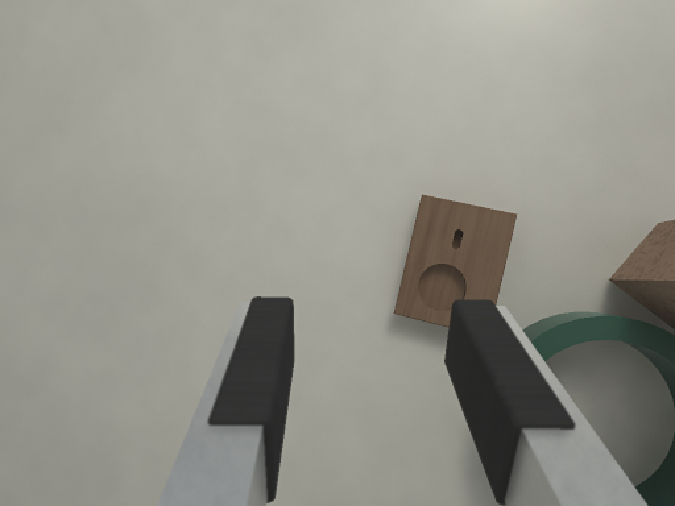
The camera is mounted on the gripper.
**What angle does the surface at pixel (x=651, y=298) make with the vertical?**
About 0 degrees

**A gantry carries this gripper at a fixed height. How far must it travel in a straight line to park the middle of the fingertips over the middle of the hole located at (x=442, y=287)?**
About 2.8 cm

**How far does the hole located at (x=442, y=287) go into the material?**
About 0.5 cm

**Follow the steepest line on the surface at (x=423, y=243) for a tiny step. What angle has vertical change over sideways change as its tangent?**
About 0 degrees

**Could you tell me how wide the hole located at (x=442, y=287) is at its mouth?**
About 2.3 cm

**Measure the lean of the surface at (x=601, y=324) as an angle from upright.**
About 90 degrees

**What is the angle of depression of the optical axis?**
About 81 degrees

